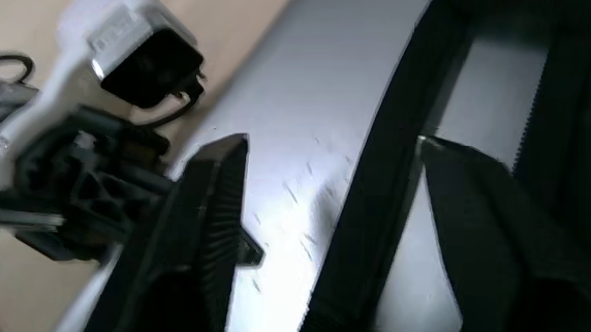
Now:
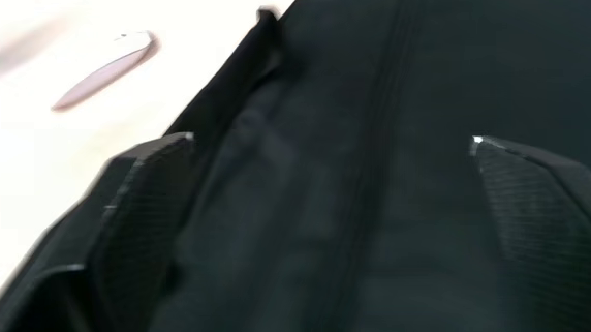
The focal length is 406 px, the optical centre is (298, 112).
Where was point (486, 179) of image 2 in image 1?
on the gripper
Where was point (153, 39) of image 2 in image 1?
out of view
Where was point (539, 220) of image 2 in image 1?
on the gripper
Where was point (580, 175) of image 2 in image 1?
on the gripper
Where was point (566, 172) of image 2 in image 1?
on the gripper
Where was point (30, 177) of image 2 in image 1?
hidden
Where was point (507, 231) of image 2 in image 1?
on the gripper
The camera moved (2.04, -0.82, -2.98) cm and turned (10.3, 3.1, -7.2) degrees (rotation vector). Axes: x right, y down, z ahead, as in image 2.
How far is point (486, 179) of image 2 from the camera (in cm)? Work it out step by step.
In image 1: it moves with the camera, so can't triangulate
Depth ≈ 9.6 cm
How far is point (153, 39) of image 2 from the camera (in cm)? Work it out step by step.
In image 1: out of view, so can't triangulate
Depth ≈ 35.7 cm
